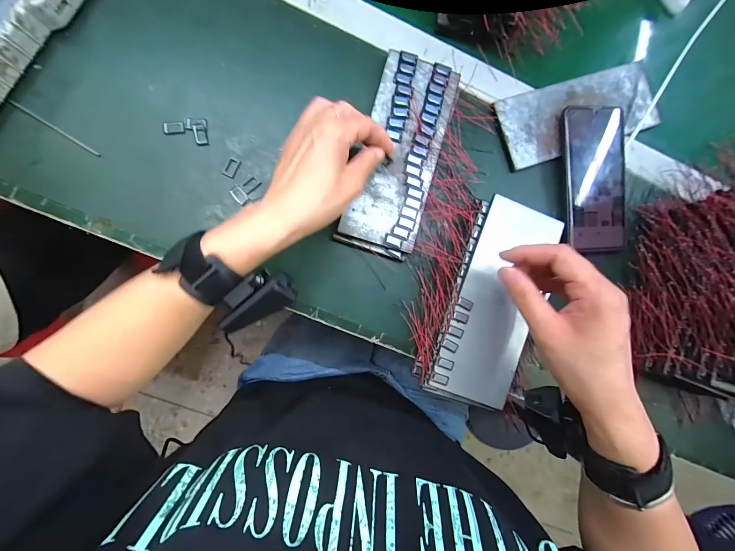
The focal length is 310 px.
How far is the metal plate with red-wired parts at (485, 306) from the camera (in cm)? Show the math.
Opposite edges: (528, 206), (453, 399)
Actual size ≈ 21.0 cm
Size in pixels = √((528 - 453)² + (399 - 206)²) = 207 px
Distance from the camera = focal length · actual size / size in pixels = 310 · 21.0 / 207 = 31.4 cm
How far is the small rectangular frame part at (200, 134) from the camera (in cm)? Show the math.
Opposite edges: (199, 120), (202, 145)
Actual size ≈ 2.6 cm
Size in pixels = √((202 - 199)² + (145 - 120)²) = 25 px
Distance from the camera = focal length · actual size / size in pixels = 310 · 2.6 / 25 = 32.2 cm
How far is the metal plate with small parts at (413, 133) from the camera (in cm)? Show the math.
Opposite edges: (428, 61), (372, 252)
Actual size ≈ 21.1 cm
Size in pixels = √((428 - 372)² + (252 - 61)²) = 199 px
Distance from the camera = focal length · actual size / size in pixels = 310 · 21.1 / 199 = 32.9 cm
